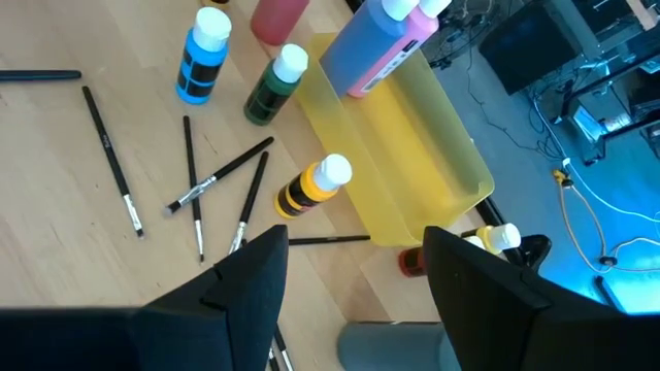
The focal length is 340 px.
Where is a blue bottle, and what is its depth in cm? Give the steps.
Pixel: (204, 52)
Endpoints: (183, 51), (223, 60)
Size in the image = √((223 − 183)² + (60 − 51)²) = 41 px
Physical size ≈ 3.3 cm
Depth = focal length × physical size / size in the image = 340 × 3.3 / 41 = 27.4 cm
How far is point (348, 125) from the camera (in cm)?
35.0
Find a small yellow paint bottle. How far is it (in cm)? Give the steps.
Pixel: (312, 187)
Endpoints: (301, 172), (324, 200)
Size in the image = √((324 − 301)² + (200 − 172)²) = 36 px
Physical size ≈ 3.2 cm
Depth = focal length × physical size / size in the image = 340 × 3.2 / 36 = 30.2 cm
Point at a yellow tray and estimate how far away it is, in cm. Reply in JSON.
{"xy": [423, 179], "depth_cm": 47.3}
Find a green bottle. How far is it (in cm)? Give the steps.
Pixel: (278, 82)
Endpoints: (262, 75), (290, 94)
Size in the image = √((290 − 262)² + (94 − 75)²) = 34 px
Physical size ≈ 3.1 cm
Depth = focal length × physical size / size in the image = 340 × 3.1 / 34 = 31.0 cm
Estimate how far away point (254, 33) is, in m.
0.41
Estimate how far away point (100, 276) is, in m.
0.25
